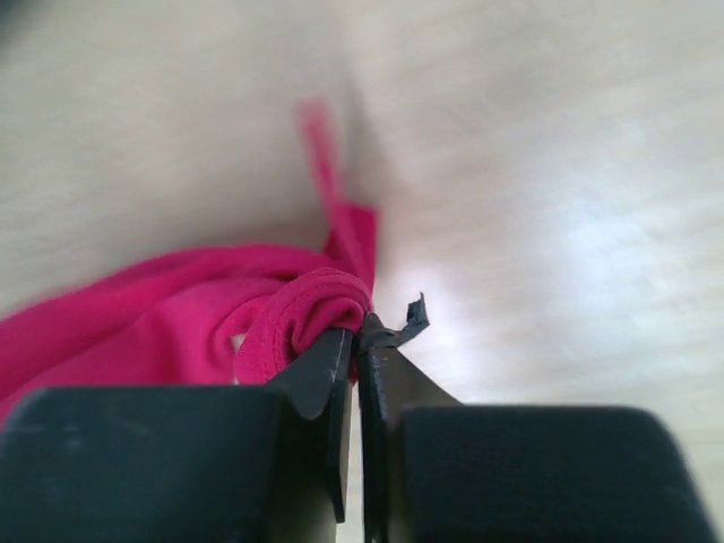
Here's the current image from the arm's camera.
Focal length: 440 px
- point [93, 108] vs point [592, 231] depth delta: 6.0cm
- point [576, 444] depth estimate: 3.2cm
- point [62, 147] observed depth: 34.2cm
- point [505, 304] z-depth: 29.0cm
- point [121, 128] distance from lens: 32.8cm
